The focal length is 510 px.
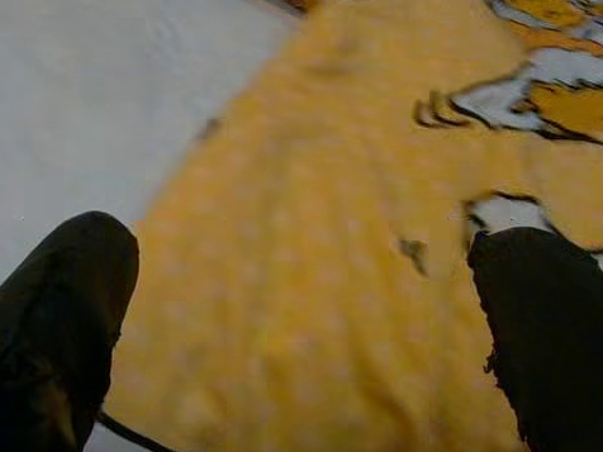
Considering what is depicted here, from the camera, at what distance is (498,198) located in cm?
36.8

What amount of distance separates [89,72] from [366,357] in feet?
1.077

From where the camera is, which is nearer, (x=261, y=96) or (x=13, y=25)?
(x=261, y=96)

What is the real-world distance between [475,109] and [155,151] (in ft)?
0.839

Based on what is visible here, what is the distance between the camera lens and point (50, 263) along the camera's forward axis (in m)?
0.077

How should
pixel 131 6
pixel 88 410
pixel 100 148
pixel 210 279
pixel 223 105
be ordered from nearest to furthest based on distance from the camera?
pixel 88 410, pixel 210 279, pixel 100 148, pixel 223 105, pixel 131 6

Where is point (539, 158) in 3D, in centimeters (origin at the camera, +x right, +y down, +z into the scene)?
(17.8, -5.1, 39.6)

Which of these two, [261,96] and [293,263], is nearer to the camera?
[293,263]

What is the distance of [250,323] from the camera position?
0.977 ft

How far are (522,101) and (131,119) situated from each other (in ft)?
1.051

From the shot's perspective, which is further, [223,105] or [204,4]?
[204,4]

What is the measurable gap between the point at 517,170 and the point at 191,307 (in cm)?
25.4

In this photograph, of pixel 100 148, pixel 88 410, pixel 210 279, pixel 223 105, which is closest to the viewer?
pixel 88 410

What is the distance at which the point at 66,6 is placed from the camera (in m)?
0.501

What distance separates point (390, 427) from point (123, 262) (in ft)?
0.812

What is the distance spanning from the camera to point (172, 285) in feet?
0.974

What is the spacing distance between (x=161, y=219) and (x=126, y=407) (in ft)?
0.356

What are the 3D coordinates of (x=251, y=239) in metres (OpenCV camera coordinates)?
(-0.031, 0.009, 0.316)

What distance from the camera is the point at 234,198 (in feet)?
1.080

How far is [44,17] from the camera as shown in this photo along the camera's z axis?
0.479m

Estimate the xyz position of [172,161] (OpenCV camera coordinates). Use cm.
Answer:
(-9.2, -4.6, 36.2)

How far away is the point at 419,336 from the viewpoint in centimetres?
31.1

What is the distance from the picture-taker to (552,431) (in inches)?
3.15
